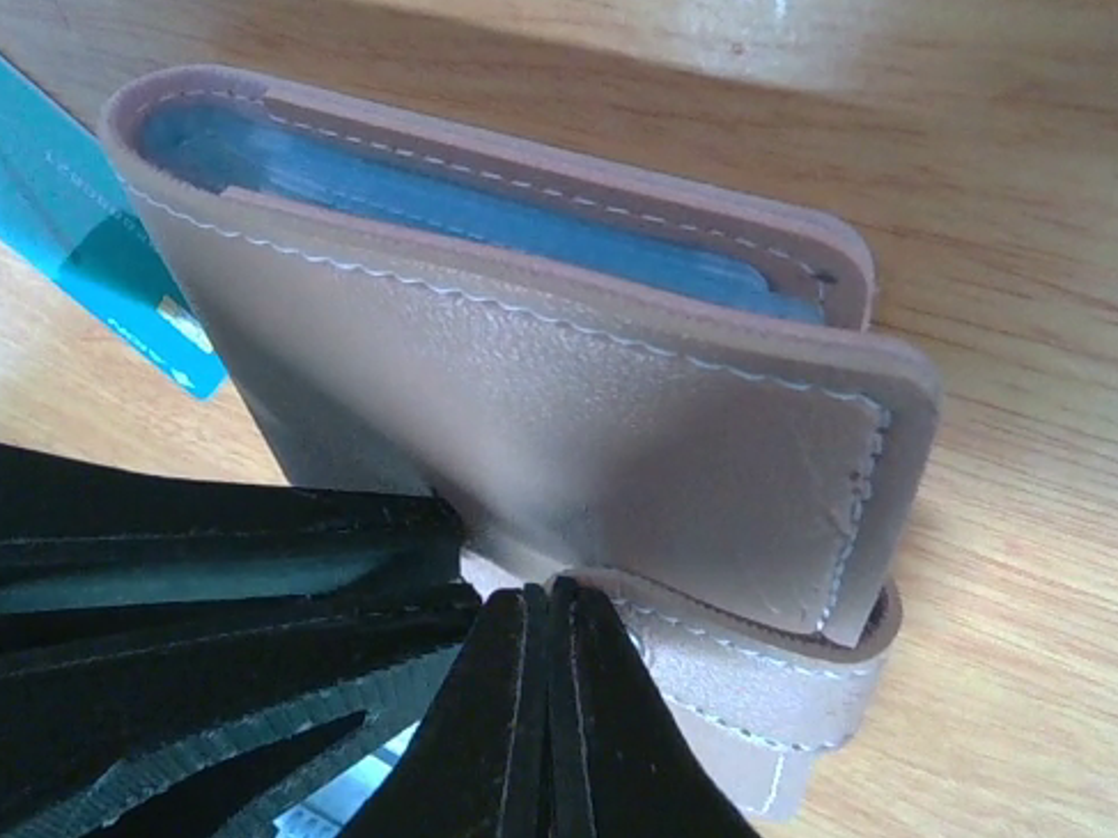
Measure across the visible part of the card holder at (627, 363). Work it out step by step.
Actual span ≈ 8.2 cm
Edges: (181, 69), (892, 587)
Apparent span = √((892 - 181)² + (587 - 69)²) = 880 px
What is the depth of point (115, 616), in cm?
9.4
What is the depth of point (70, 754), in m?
0.073
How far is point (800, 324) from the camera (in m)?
0.063
